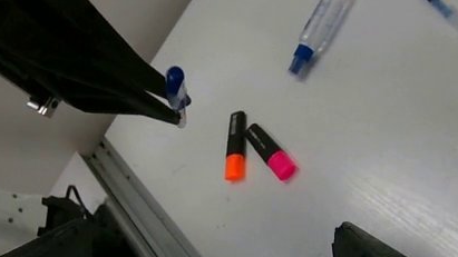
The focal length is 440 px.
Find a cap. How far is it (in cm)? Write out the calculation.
Pixel: (303, 53)
Endpoints: (294, 74), (307, 47)
Span in the image = √((307 - 294)² + (74 - 47)²) = 30 px
True span ≈ 3.8 cm
Depth = focal length × true span / span in the image = 440 × 3.8 / 30 = 55.7 cm
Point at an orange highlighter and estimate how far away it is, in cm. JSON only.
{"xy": [236, 129], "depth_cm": 61.9}
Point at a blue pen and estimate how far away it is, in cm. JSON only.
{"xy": [455, 18], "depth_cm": 47.1}
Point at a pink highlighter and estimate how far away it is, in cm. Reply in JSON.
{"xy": [281, 165], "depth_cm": 54.0}
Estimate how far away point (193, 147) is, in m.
0.69
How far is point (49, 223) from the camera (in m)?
0.60
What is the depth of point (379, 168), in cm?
46.9
